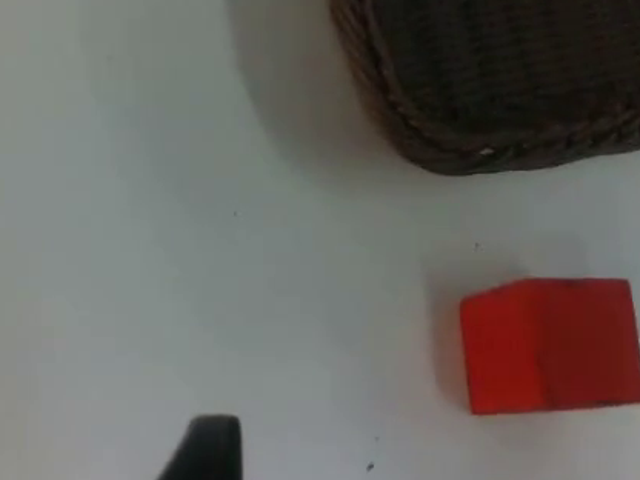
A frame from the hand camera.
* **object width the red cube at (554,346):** 67 millimetres.
